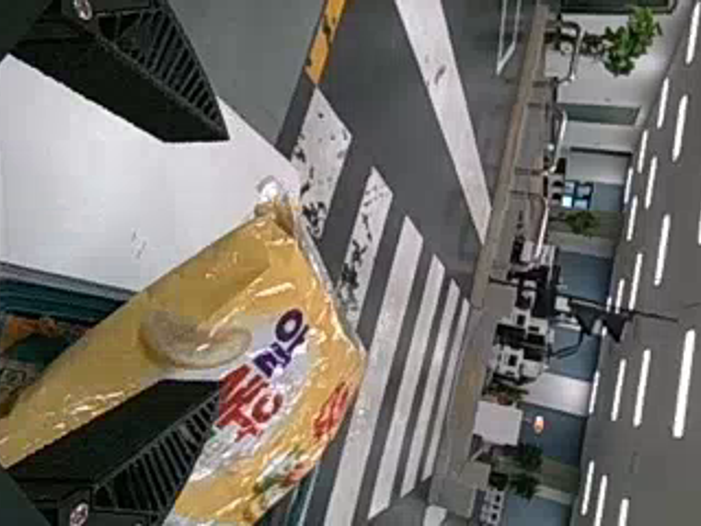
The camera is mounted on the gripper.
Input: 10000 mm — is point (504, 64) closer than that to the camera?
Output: yep
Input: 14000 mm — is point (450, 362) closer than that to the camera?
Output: yep
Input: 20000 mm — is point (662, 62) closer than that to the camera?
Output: yep
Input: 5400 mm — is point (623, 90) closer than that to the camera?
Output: nope
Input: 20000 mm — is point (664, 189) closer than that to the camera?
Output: yep
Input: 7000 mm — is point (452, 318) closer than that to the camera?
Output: yep
